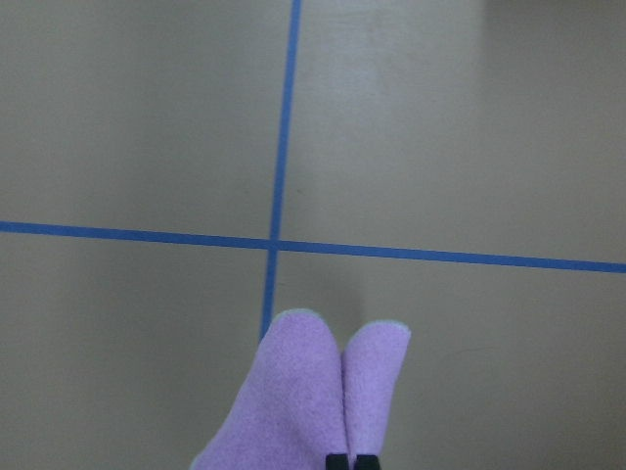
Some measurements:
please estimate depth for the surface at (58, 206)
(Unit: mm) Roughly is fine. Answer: 444 millimetres
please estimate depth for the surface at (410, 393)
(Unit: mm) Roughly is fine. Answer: 444 millimetres
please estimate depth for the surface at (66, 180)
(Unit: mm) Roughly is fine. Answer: 447 millimetres
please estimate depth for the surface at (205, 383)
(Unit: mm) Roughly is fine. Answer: 434 millimetres
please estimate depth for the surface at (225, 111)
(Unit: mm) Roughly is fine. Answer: 463 millimetres
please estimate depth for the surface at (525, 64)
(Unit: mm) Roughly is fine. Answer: 487 millimetres
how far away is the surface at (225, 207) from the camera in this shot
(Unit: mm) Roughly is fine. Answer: 453 millimetres
